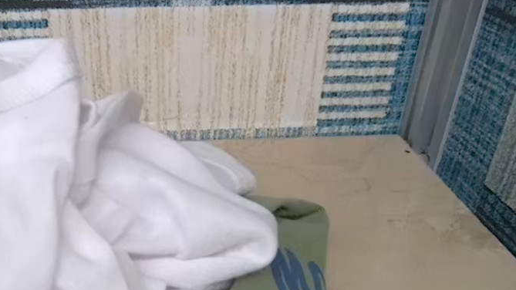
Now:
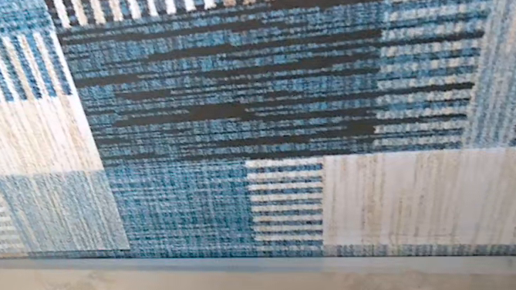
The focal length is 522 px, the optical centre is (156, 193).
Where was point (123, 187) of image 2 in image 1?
out of view
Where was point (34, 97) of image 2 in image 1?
out of view
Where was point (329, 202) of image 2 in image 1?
hidden
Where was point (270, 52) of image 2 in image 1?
out of view
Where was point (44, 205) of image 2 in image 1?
out of view
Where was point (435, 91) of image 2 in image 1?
out of view
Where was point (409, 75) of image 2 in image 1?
out of view
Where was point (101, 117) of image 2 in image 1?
out of view
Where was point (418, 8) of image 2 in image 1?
out of view
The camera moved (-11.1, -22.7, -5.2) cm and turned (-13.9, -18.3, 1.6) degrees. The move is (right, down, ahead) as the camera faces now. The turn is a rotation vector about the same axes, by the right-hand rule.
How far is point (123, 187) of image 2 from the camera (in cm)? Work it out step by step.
Match in image 1: out of view, so can't triangulate
Estimated depth ≈ 53.8 cm
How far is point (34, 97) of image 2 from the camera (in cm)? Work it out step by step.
Match in image 1: out of view, so can't triangulate
Estimated depth ≈ 48.2 cm
